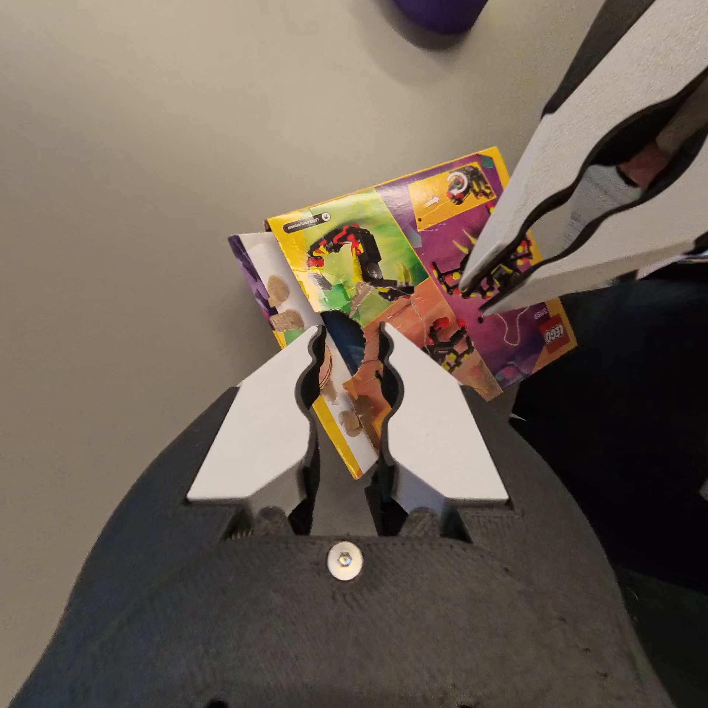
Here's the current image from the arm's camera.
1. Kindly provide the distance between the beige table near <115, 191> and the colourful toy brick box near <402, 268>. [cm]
About 16.8 centimetres.
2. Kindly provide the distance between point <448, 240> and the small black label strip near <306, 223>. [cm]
About 7.8 centimetres.
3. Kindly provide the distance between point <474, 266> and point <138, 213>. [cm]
About 18.6 centimetres.
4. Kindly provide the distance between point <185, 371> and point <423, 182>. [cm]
About 17.2 centimetres.
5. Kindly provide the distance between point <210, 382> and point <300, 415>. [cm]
About 11.7 centimetres.
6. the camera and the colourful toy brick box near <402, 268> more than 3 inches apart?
yes
